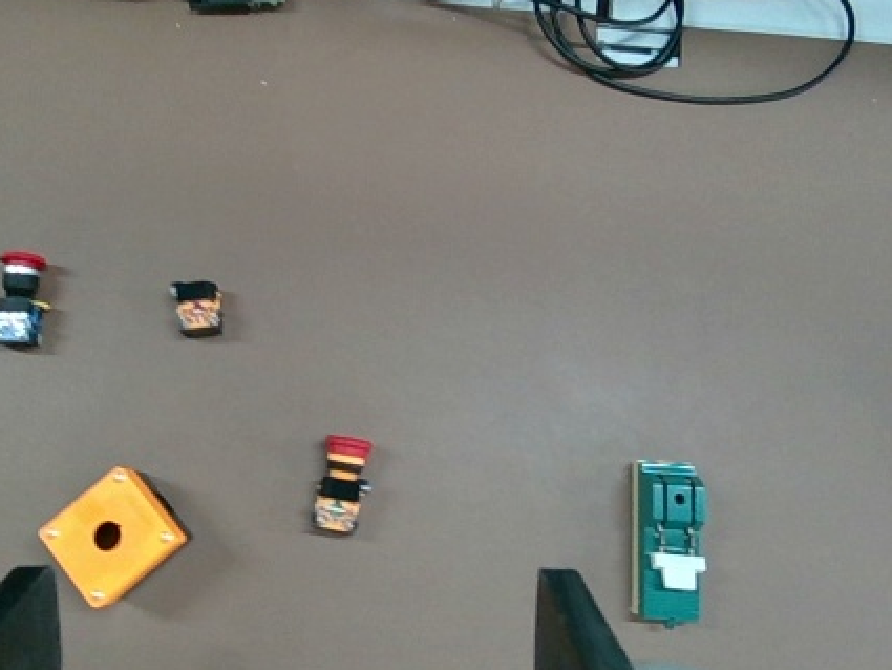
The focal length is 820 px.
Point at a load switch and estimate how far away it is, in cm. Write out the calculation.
Pixel: (672, 540)
Opposite edges: (668, 463), (668, 624)
Apparent size = 624 - 463 = 161 px
Actual size ≈ 12.1 cm
Depth = focal length · actual size / apparent size = 820 · 12.1 / 161 = 61.6 cm
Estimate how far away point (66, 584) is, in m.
0.655
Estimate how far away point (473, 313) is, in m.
0.705
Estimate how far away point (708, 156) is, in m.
0.736
